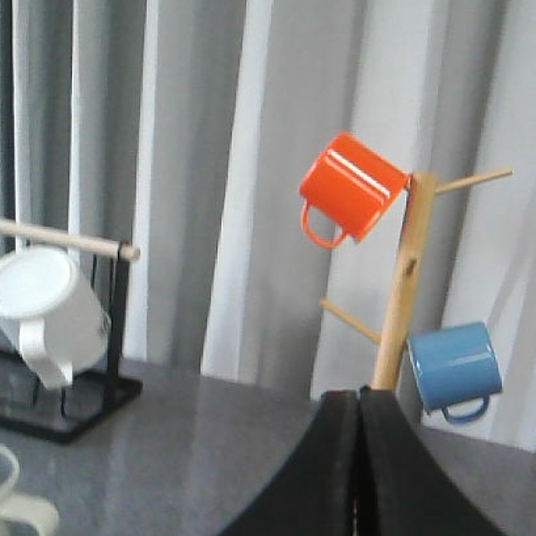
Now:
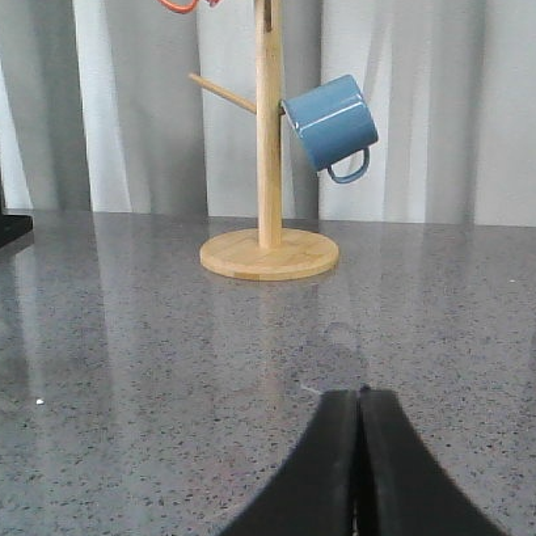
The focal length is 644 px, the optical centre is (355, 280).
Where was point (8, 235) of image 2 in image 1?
[117, 403]
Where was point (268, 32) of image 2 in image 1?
[407, 276]
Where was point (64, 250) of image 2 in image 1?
[166, 437]
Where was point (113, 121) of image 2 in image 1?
[238, 297]
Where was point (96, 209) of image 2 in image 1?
[204, 372]
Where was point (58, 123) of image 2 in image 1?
[188, 286]
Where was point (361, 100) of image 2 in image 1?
[489, 353]
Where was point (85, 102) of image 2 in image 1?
[217, 276]
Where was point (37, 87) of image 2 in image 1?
[176, 251]
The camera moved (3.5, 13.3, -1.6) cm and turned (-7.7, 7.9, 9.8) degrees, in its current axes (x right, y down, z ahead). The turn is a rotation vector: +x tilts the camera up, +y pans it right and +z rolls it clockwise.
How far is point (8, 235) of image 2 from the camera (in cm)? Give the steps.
Same point in image 1: (117, 403)
Lens distortion: small
Corrected for the turn = (117, 403) rotated by (7.7, -7.9, -9.8) degrees = (35, 368)
Disparity in y = 368 - 235 = 133 px
Pixels from centre = 368 - 280 = 88 px
Depth = (focal length · move down - pixels from centre · move ahead) / disparity = (644 · 13.3 - 88 · (-1.6)) / 133 = (8565.2 - (-140.8)) / 133 = 8706 / 133 = 65.5 cm
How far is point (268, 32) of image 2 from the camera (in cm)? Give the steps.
Same point in image 1: (407, 276)
Lens distortion: small
Corrected for the turn = (407, 276) rotated by (7.7, -7.9, -9.8) degrees = (310, 188)
Disparity in y = 188 - 32 = 156 px
Pixels from centre = 188 - 280 = -92 px
Depth = (focal length · move down - pixels from centre · move ahead) / disparity = (644 · 13.3 - (-92) · (-1.6)) / 156 = (8565.2 - 147.2) / 156 = 8418 / 156 = 54.0 cm
